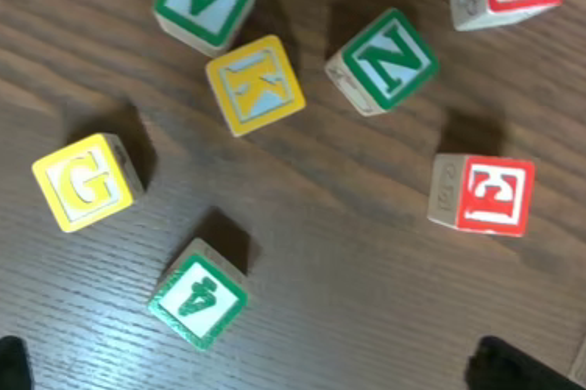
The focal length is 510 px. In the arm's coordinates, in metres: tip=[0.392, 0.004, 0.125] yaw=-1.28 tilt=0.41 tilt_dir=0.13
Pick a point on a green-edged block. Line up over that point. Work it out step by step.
Green-edged block: pixel (198, 303)
Spot straight below the gripper: (223, 253)
Gap right in the picture: about -0.010 m
Gap up in the picture: about -0.017 m
Picture right, in the arm's axes = (cos(yaw), sin(yaw)) = (cos(-1.28), sin(-1.28)) = (0.287, -0.958)
Picture up, in the arm's axes = (-sin(yaw), cos(yaw)) = (0.958, 0.287)
Move = gap right * picture right + gap up * picture up = -0.010 * (0.287, -0.958) + (-0.017) * (0.958, 0.287) = (-0.019, 0.005) m
Target = tip + move = (0.392, 0.004) + (-0.019, 0.005) = (0.373, 0.009) m
Length of the move = sqrt((-0.019)^2 + 0.005^2) = 0.01965 m
Lined up before the move (within 0.02 m)? 0.01965 < 0.02, so yes
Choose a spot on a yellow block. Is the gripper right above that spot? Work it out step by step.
Yellow block: pixel (250, 75)
Spot straight below the gripper: (223, 253)
Gap right in the picture: about 0.010 m
Gap up in the picture: about 0.071 m
Picture right, in the arm's axes = (cos(yaw), sin(yaw)) = (cos(-1.28), sin(-1.28)) = (0.287, -0.958)
Picture up, in the arm's axes = (-sin(yaw), cos(yaw)) = (0.958, 0.287)
Move = gap right * picture right + gap up * picture up = 0.010 * (0.287, -0.958) + 0.071 * (0.958, 0.287) = (0.071, 0.011) m
Target = tip + move = (0.392, 0.004) + (0.071, 0.011) = (0.463, 0.015) m
Length of the move = sqrt(0.071^2 + 0.011^2) = 0.072 m
Lined up (within 0.02 m)? 0.072 >= 0.02, so no
